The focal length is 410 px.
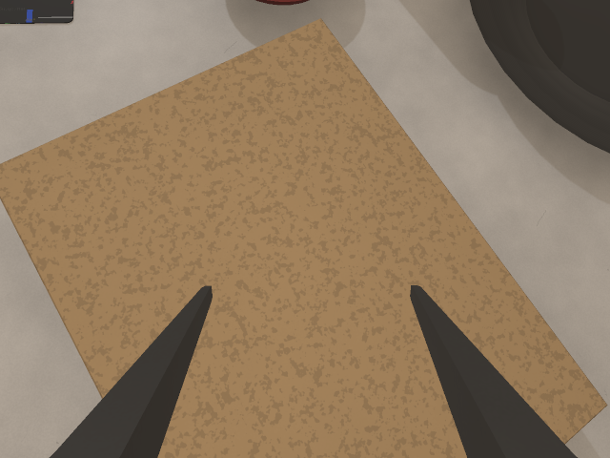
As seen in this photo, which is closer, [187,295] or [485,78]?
[187,295]

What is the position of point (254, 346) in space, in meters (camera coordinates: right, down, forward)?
(-0.021, 0.048, 0.168)

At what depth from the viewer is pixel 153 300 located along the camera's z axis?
168 mm

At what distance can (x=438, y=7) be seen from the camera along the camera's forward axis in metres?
0.27

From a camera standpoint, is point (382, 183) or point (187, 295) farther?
point (382, 183)

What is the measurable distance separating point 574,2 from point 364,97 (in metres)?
0.19

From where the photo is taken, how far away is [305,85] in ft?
0.67

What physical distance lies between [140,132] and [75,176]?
34 millimetres

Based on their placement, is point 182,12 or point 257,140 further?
point 182,12

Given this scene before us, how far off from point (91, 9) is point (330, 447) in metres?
0.26

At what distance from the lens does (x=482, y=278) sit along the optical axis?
0.19 metres

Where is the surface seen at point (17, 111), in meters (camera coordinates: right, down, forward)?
(-0.152, -0.062, 0.216)

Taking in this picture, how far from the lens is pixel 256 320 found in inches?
6.72

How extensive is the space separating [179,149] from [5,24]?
0.464ft

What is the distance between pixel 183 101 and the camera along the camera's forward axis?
0.19m

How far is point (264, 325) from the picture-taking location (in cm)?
17.0

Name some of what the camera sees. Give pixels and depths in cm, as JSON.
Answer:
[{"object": "box", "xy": [282, 261], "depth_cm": 17.9}]

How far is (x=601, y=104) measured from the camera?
0.25 m
